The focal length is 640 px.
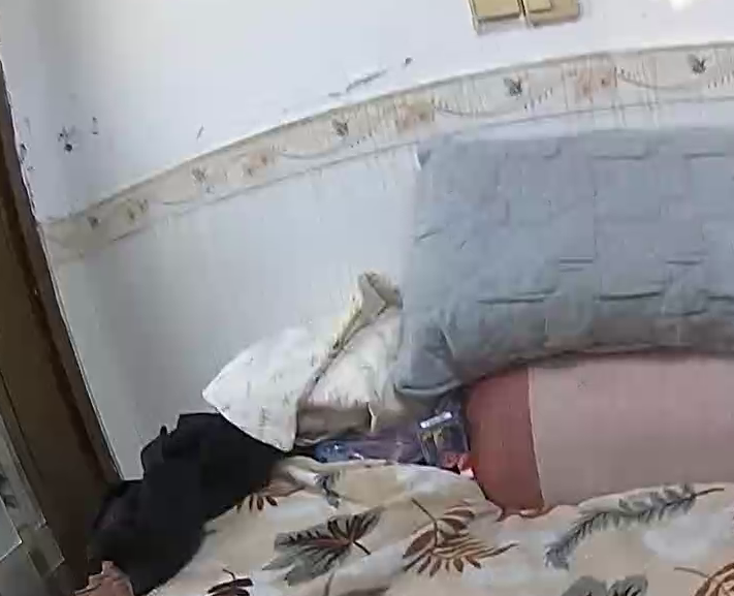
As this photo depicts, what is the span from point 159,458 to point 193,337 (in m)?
0.426

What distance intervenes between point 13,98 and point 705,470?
1484 mm

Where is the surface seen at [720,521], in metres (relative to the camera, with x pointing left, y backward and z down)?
(-0.402, -0.606, 0.234)

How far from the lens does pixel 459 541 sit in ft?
2.322

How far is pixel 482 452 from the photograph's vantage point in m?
0.817

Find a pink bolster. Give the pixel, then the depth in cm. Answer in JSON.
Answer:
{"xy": [726, 433], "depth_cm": 68.2}

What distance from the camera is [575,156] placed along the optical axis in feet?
2.883

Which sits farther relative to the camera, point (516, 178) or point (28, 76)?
point (28, 76)

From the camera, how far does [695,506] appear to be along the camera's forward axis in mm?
649

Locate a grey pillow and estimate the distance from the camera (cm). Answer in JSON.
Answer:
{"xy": [603, 246], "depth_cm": 76.1}

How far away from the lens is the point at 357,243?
3.696 ft

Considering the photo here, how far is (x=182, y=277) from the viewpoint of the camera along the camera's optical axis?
126.7cm

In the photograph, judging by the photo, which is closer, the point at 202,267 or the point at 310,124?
the point at 310,124

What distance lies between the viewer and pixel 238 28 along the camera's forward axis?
1124 mm

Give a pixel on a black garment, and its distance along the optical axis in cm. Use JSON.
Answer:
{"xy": [180, 504], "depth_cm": 81.8}

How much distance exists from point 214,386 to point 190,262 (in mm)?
371

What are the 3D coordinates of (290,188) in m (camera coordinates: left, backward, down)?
(0.139, -1.150, -0.204)

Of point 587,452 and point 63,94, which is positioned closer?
point 587,452

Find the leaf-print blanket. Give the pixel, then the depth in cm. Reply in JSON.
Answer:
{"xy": [386, 589], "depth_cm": 61.7}

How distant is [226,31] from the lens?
3.715ft

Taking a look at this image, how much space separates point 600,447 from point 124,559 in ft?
2.136
